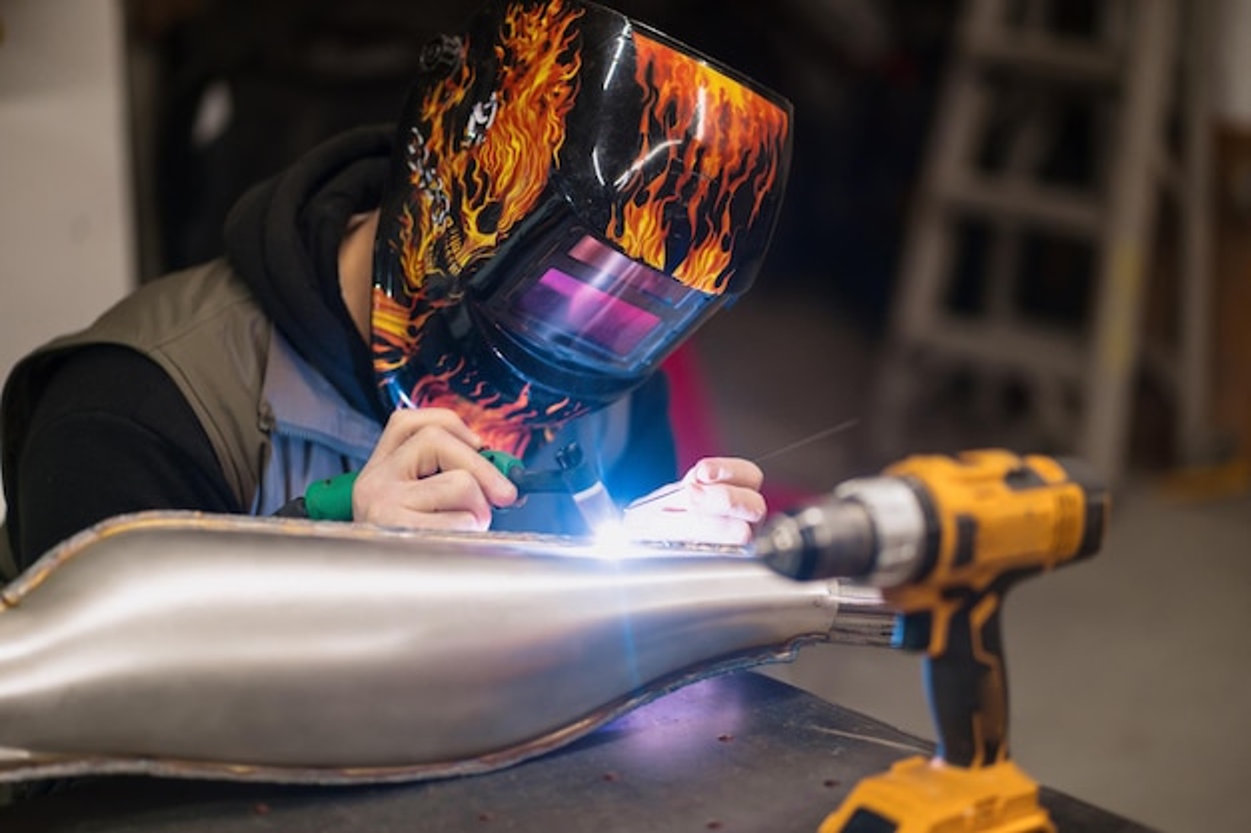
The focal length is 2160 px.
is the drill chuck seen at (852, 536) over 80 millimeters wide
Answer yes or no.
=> no
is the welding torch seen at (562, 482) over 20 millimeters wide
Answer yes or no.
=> yes
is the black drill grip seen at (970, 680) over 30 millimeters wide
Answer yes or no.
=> yes
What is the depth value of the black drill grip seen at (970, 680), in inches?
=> roughly 49.5 inches
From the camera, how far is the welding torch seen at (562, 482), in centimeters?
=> roughly 150.0 centimeters
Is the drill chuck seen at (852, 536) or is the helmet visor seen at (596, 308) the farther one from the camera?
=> the helmet visor
